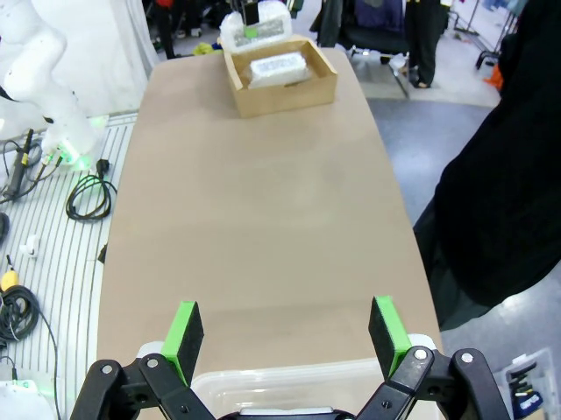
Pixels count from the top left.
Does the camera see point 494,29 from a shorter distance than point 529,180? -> No.
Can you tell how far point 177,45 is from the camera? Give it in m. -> 2.46
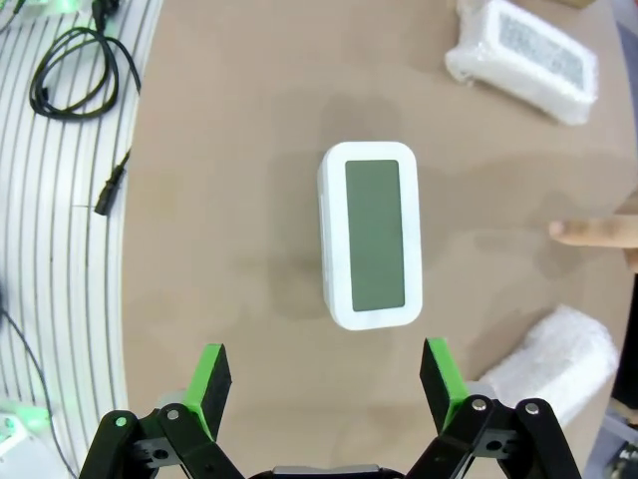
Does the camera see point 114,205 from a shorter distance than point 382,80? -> No.
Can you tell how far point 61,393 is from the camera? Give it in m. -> 0.40
